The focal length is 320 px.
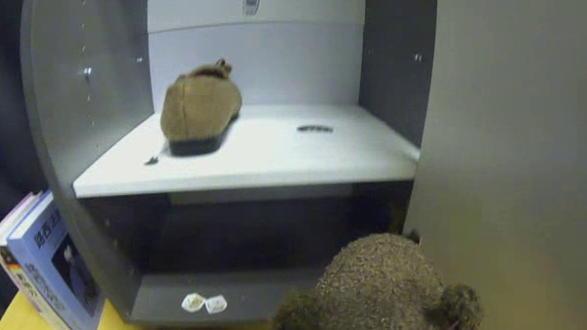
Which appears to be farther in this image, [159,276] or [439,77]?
[159,276]

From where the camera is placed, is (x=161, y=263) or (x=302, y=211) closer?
(x=161, y=263)

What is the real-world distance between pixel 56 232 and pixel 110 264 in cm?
16.6

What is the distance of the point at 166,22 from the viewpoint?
0.446 metres

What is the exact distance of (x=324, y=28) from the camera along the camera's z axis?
473mm

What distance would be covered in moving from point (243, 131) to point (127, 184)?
0.153 meters

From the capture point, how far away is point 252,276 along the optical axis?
396 mm

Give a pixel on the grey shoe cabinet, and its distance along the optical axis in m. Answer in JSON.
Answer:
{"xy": [79, 99], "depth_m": 0.268}

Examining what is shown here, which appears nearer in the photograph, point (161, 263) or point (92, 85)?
point (92, 85)

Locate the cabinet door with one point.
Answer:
(585, 168)

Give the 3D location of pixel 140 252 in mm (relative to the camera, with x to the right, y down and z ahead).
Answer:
(-213, 129, 396)

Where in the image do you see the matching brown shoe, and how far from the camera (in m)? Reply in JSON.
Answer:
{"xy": [200, 107], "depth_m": 0.264}

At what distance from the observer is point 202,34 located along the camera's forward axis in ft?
1.522

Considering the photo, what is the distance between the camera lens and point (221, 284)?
38.0cm

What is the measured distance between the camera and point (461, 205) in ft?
0.766

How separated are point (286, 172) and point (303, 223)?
0.285 meters

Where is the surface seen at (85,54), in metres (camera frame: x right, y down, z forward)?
(-0.215, -0.142, 0.270)

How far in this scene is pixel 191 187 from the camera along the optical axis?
0.830 feet

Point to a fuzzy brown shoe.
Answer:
[379,327]

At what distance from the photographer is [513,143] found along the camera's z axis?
0.576ft

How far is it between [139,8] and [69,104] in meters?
0.251
